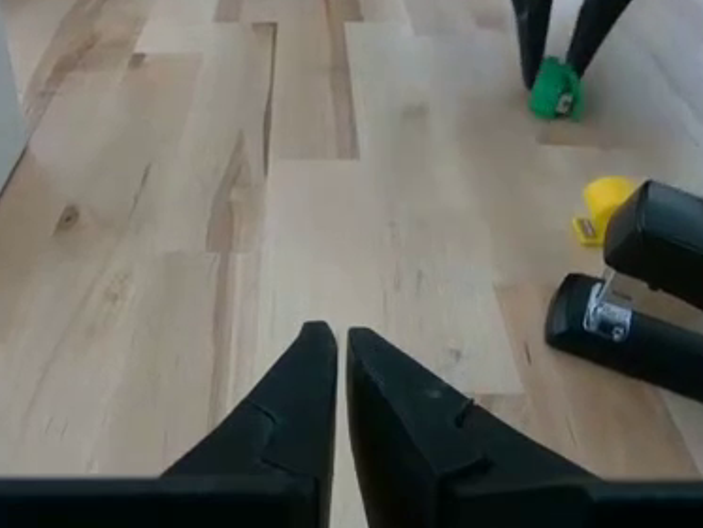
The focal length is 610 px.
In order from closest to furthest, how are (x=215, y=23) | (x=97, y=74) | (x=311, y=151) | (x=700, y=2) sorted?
(x=311, y=151) < (x=97, y=74) < (x=215, y=23) < (x=700, y=2)

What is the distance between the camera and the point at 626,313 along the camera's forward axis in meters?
0.218

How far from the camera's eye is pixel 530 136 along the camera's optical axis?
1.030 feet

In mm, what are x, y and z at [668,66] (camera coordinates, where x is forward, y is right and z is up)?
(378, 186, 117)

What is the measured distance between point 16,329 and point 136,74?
0.190 m

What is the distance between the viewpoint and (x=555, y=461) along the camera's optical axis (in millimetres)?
65

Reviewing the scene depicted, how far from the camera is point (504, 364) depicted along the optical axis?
0.212 metres

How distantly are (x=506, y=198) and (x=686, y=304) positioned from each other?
0.090m

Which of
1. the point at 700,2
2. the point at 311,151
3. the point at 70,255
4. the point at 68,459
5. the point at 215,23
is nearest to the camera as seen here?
the point at 68,459

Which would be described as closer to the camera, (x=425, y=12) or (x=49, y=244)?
(x=49, y=244)

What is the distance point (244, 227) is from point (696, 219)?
0.158m

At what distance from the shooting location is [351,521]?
16.9cm

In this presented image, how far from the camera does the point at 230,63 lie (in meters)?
0.354

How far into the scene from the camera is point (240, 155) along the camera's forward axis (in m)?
0.288

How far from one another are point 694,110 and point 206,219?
26.7 cm

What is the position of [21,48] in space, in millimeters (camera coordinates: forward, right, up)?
(355, -206, 135)

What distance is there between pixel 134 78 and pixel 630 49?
30.3 cm

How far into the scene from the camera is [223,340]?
0.685ft

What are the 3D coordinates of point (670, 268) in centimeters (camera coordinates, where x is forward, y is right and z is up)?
(18.7, 9.2, -0.1)

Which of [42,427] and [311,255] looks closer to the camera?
[42,427]

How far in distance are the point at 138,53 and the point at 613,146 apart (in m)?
0.271

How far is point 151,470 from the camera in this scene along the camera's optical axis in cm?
17.3

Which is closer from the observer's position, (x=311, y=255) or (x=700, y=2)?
(x=311, y=255)
